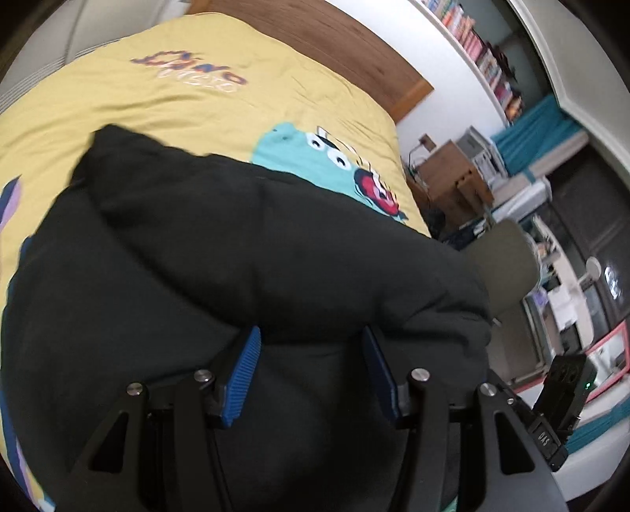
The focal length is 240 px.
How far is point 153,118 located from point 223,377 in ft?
1.475

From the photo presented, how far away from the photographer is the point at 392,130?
1157 mm

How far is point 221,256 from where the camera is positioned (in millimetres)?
107

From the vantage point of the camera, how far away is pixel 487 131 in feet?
4.570

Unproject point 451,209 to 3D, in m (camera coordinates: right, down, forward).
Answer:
(1.087, -0.436, 1.605)

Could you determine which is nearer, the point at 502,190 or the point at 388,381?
the point at 388,381

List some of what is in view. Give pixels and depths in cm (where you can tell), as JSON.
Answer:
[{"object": "printer", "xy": [484, 157], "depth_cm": 132.7}, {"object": "bulky black jacket", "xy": [236, 256]}, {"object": "yellow dinosaur cover", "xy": [158, 99], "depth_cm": 32.4}]

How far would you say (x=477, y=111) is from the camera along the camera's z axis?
1.262m

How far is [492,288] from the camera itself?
904mm

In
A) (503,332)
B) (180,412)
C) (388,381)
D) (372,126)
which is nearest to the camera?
(180,412)

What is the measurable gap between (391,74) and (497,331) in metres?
1.907

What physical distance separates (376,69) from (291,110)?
0.972 m

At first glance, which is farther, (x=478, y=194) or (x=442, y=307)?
(x=478, y=194)

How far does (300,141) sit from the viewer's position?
1.852ft

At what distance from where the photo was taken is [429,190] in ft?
5.282

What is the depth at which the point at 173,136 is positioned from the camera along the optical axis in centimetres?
31.6

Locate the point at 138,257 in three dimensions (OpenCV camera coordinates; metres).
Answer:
(-0.098, -0.005, 0.112)

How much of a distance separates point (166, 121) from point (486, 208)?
1905 millimetres
